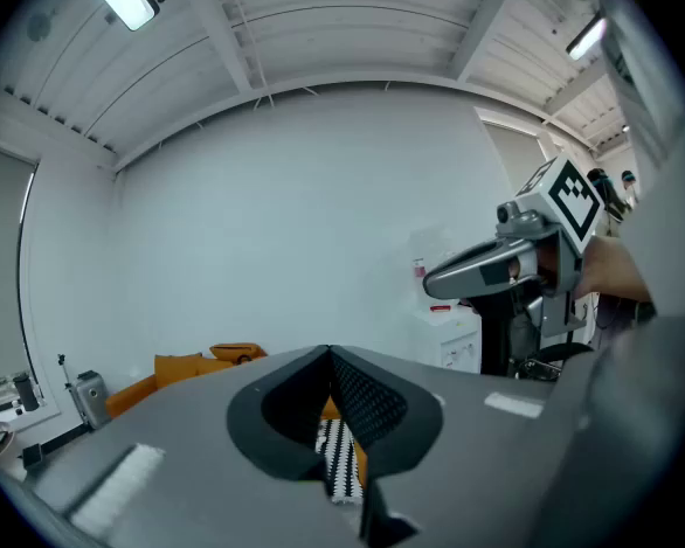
What depth would a depth sensor at the camera report for pixel (x=468, y=201)?
Options: 46.6 inches | 91.8 inches
Answer:
46.6 inches
Given 20 inches, is pixel (x=436, y=327) nearer the camera than that?
Options: Yes | No
Answer:
No
what depth is pixel (x=387, y=105) at
Options: 46.1 inches | 24.0 inches | 88.7 inches
Answer:
46.1 inches
How far is pixel (x=181, y=173) from where the picture was taken?
Options: 43.7 inches | 72.3 inches
Answer:
43.7 inches
the depth at pixel (x=241, y=174)?
Options: 182.6 inches | 44.5 inches | 90.2 inches | 22.0 inches
Answer:
44.5 inches
Check whether the distance from the camera to pixel (x=193, y=347) exceeds 90 inches.
Options: Yes | No
Answer:
No
Depth to pixel (x=296, y=344), please.
Options: 44.8 inches | 86.2 inches | 23.3 inches
Answer:
44.8 inches
Kindly provide the distance between pixel (x=193, y=347) and pixel (x=241, y=174).
Options: 30.9 inches | 56.8 inches | 16.8 inches
Answer:
56.8 inches
